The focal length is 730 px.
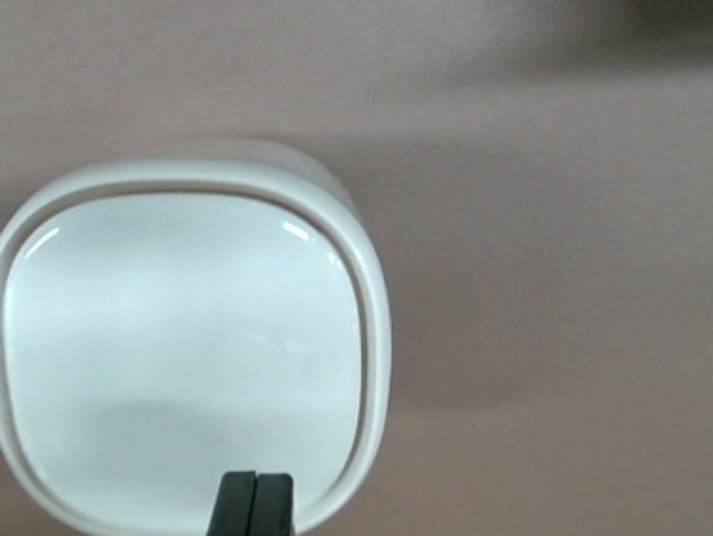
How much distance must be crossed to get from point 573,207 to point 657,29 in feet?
0.293

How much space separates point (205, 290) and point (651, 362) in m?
0.256

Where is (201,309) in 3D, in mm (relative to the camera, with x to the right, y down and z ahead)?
(-49, 13, 227)

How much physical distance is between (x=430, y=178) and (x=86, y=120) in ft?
0.552

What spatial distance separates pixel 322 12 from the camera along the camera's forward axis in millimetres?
333

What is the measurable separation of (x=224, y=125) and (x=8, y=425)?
0.557 feet

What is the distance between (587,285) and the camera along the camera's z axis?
371 millimetres

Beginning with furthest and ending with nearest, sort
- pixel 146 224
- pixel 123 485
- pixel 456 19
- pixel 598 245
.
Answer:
pixel 598 245 → pixel 456 19 → pixel 123 485 → pixel 146 224

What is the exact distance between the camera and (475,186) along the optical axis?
0.356 metres

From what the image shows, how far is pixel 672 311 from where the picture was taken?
376 millimetres

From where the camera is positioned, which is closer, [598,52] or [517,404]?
[598,52]

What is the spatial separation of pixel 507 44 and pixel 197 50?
0.144 metres

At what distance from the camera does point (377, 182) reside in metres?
0.354

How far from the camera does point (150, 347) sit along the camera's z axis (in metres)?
0.230

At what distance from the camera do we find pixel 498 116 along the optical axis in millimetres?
348

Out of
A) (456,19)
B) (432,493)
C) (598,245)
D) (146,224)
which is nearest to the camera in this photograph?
(146,224)

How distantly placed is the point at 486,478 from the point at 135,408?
0.739 ft

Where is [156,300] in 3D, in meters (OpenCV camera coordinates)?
(-0.063, 0.010, 0.226)

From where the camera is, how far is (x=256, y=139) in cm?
34.5

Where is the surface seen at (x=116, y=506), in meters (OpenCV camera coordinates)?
(-0.081, 0.080, 0.242)

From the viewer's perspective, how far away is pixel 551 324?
376 millimetres

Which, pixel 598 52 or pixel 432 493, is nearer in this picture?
pixel 598 52

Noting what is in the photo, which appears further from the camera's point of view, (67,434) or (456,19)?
(456,19)
